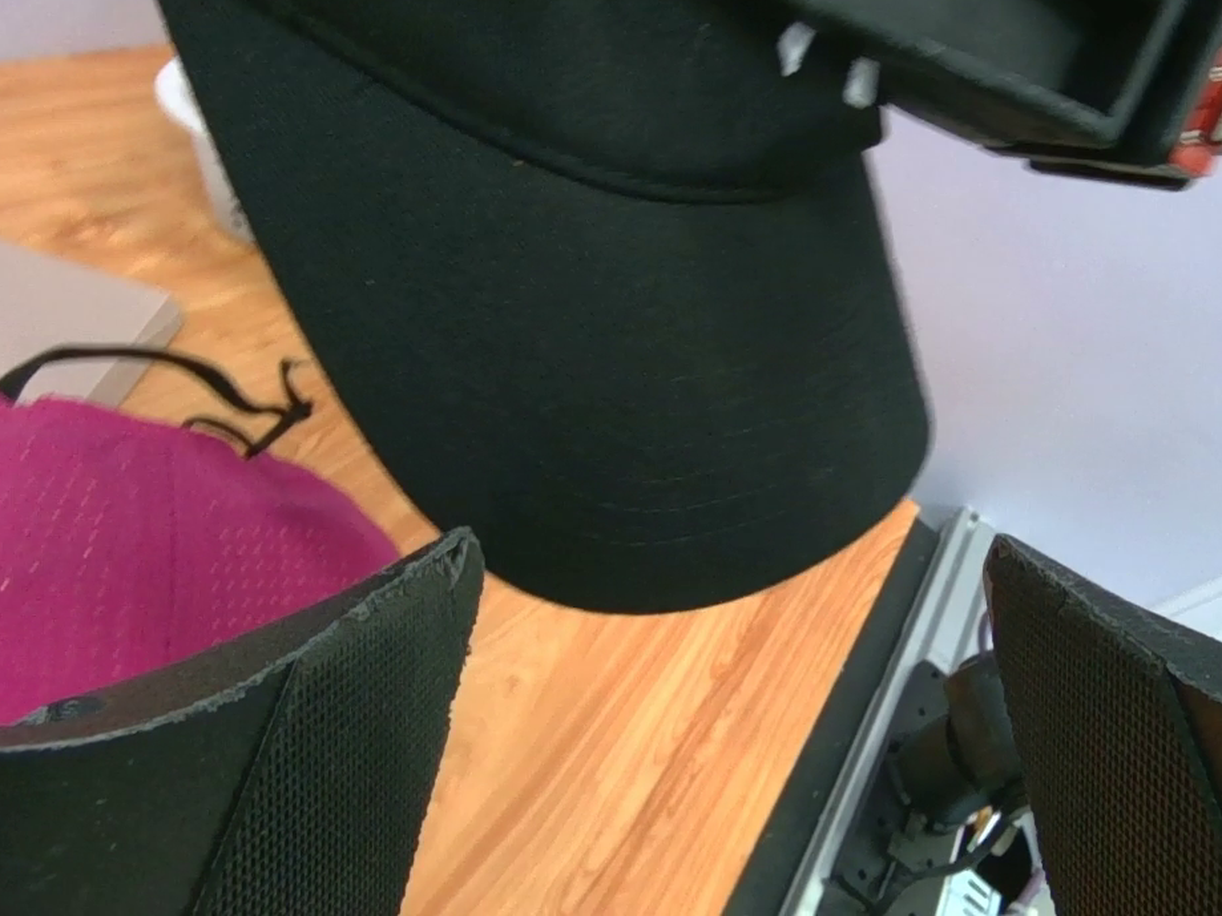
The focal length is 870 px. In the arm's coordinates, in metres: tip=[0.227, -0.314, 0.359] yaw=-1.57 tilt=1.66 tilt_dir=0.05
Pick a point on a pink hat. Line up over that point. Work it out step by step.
Pink hat: pixel (99, 541)
Where the gripper would land: below the image
Gap right in the image ≈ -0.111 m
Gap up in the image ≈ 0.029 m
Image right, in the arm's axes = (cos(yaw), sin(yaw)) = (cos(-1.57), sin(-1.57)) = (0.001, -1.000)
Image up, in the arm's axes = (-sin(yaw), cos(yaw)) = (1.000, 0.001)
Move = gap right * image right + gap up * image up = -0.111 * (0.001, -1.000) + 0.029 * (1.000, 0.001) = (0.029, 0.111) m
New position = tip + move = (0.227, -0.314) + (0.029, 0.111) = (0.256, -0.203) m
Length of the move = sqrt(0.029^2 + 0.111^2) = 0.115 m
Lined up already (within 0.02 m)? 0.115 >= 0.02, so no
